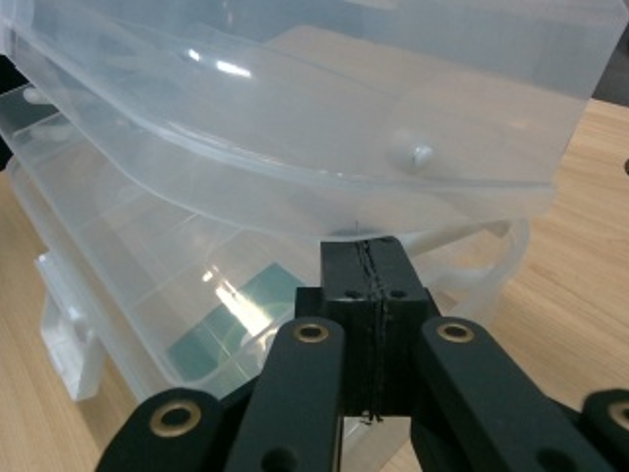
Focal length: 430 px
ok so the point at 618,195 and the point at 305,335, which one is further away from the camera in this shot
the point at 618,195
Of the point at 547,290 and the point at 506,404, which has the smaller depth?
the point at 506,404
Measure how far the point at 618,195 and the point at 547,290 are from each other.
119 millimetres
distance from camera to the point at 285,345?
69 millimetres
I'm trying to figure out if the point at 484,372 or the point at 14,288 is closer to the camera. Which?
the point at 484,372
Give me the direct distance from the point at 506,404 to the point at 285,345.
33 millimetres
how far is the point at 484,372 from the point at 305,335 in real life
29 millimetres
